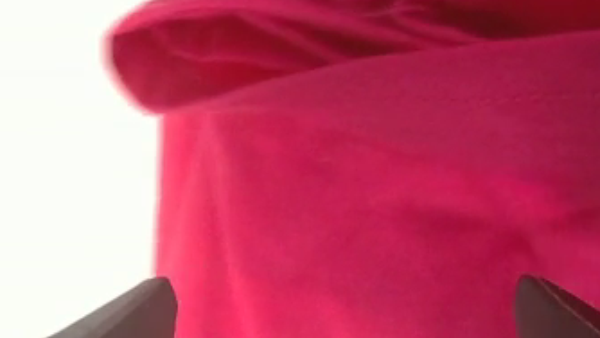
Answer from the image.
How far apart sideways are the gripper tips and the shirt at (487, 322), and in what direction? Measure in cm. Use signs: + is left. -4
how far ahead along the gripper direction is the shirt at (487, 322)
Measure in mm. 14
